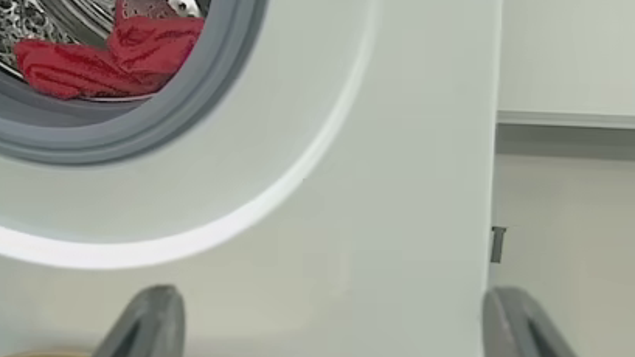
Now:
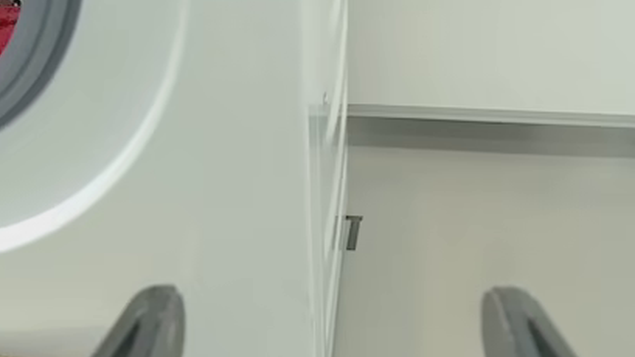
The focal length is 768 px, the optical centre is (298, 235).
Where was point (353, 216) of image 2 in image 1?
[498, 227]
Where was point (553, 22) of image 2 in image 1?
out of view
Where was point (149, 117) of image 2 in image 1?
[327, 127]
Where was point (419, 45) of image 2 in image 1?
[569, 50]
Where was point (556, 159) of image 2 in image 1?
out of view
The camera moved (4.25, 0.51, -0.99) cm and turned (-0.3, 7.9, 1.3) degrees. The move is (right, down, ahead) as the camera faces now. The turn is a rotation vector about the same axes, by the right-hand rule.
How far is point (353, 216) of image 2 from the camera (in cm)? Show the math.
Match in image 1: (498, 227)
Lens distortion: small
With the camera's turn undone = (498, 227) rotated by (0.3, -7.9, -1.3) degrees = (388, 220)
Shift in x = 388 - 353 = 35 px
Pixels from centre = 388 - 298 = 90 px
Depth = (focal length * move right - pixels from centre * move ahead) / shift = (768 * 4.25 - 90 * (-0.99)) / 35 = (3264 - (-89.1)) / 35 = 3353.1 / 35 = 95.8 cm
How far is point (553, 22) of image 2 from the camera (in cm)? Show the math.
Match in image 1: out of view, so can't triangulate
Depth ≈ 97.7 cm
